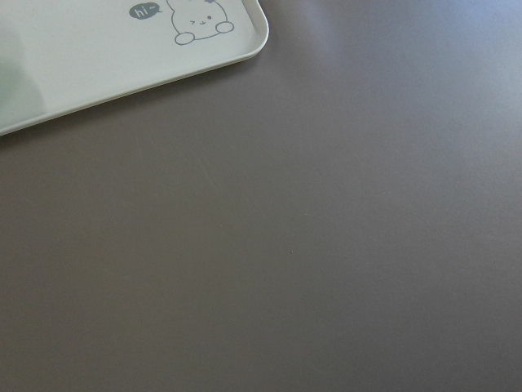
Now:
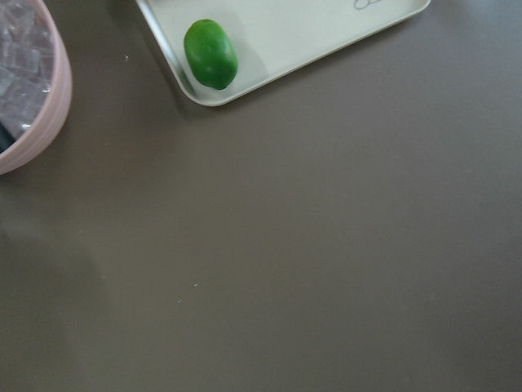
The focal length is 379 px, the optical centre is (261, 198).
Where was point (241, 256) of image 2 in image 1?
[10, 335]
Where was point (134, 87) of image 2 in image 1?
out of view
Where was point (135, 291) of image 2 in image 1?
out of view
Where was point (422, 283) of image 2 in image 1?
[253, 370]
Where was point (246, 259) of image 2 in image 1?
[18, 340]
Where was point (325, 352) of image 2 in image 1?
out of view
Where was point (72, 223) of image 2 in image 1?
out of view
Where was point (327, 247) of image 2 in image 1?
[134, 323]
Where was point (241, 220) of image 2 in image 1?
[17, 287]
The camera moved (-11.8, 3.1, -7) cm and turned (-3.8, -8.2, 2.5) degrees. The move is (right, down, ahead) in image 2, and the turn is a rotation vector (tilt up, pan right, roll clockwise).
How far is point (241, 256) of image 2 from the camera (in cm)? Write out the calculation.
Match in image 1: (10, 335)
Lens distortion: small
Without the rotation = (10, 335) rotated by (3.8, 8.2, -2.5) degrees = (91, 307)
Parallax in x = 91 − 241 = -150 px
Pixels from centre = 91 − 261 = -170 px
Depth = (focal length × move right − pixels from centre × move ahead) ÷ parallax = (379 × (-11.8) − (-170) × (-7)) ÷ (-150) = (-4472.2 − 1190) ÷ (-150) = -5662.2 ÷ (-150) = 37.7 cm
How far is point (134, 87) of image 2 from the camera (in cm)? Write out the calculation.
Match in image 1: out of view, so can't triangulate
Estimated depth ≈ 39.5 cm
